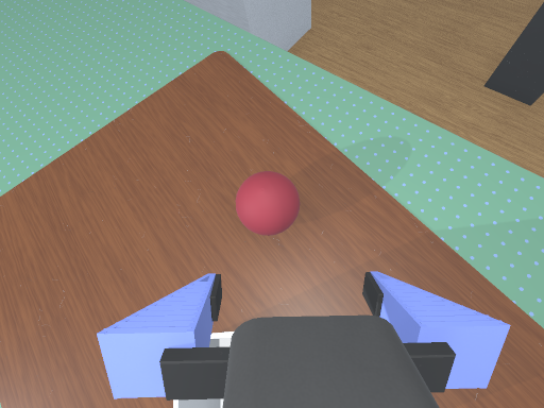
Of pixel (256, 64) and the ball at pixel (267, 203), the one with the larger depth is pixel (256, 64).
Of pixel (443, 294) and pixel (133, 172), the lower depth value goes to pixel (443, 294).
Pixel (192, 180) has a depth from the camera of 12.1 inches.
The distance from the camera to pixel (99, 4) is 18.0 inches.
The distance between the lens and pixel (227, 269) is 10.5 inches.
